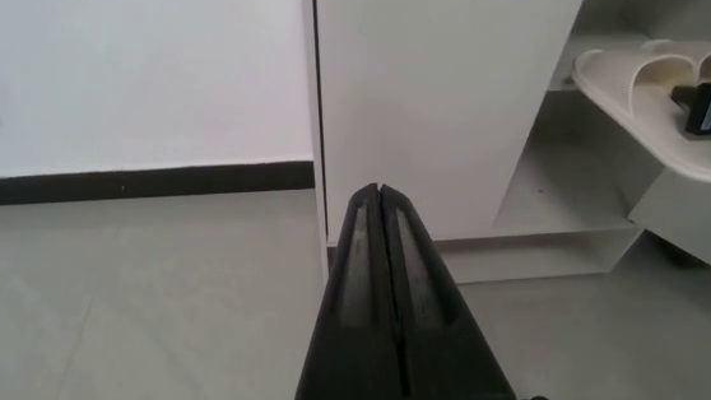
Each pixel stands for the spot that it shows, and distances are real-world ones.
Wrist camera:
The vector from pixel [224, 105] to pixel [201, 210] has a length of 20.2 centimetres.
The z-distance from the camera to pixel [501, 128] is 44.9 centimetres.
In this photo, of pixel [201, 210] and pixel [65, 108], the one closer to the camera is pixel [65, 108].
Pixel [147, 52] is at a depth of 59.4 centimetres.
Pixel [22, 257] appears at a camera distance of 67.4 centimetres.
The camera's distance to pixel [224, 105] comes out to 66.3 centimetres.
